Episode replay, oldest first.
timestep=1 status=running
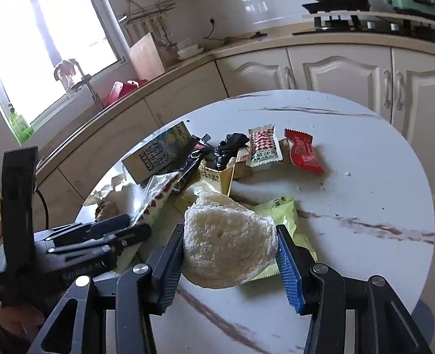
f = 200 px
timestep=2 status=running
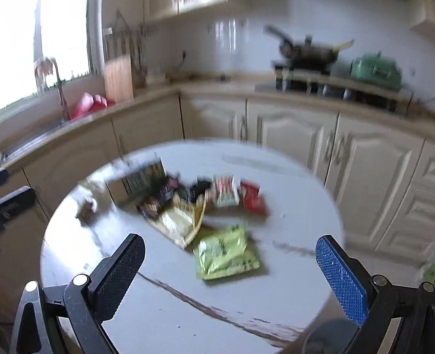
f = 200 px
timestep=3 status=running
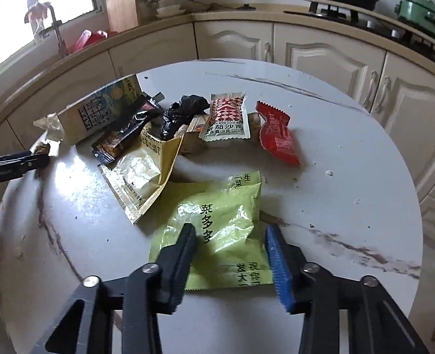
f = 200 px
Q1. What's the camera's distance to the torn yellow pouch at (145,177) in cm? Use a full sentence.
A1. The range from the camera to the torn yellow pouch at (145,177) is 16.2 cm.

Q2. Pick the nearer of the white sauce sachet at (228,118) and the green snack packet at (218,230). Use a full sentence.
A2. Of the green snack packet at (218,230) and the white sauce sachet at (228,118), the one nearer the lens is the green snack packet.

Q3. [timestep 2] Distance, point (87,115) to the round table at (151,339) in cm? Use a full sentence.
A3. The distance of point (87,115) from the round table at (151,339) is about 89.4 cm.

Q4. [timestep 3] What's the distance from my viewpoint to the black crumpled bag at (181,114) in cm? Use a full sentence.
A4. The black crumpled bag at (181,114) appears at a camera distance of 18.6 cm.

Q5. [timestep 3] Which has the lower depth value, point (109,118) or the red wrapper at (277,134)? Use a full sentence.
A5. Between point (109,118) and the red wrapper at (277,134), the one more in the foreground is the red wrapper at (277,134).

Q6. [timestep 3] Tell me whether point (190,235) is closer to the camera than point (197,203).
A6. yes

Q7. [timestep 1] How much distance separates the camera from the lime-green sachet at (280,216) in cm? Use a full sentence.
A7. The distance from the camera to the lime-green sachet at (280,216) comes out to 16.9 cm.

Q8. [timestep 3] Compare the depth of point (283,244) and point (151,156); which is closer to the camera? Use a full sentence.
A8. Of point (151,156) and point (283,244), the one nearer the lens is point (283,244).

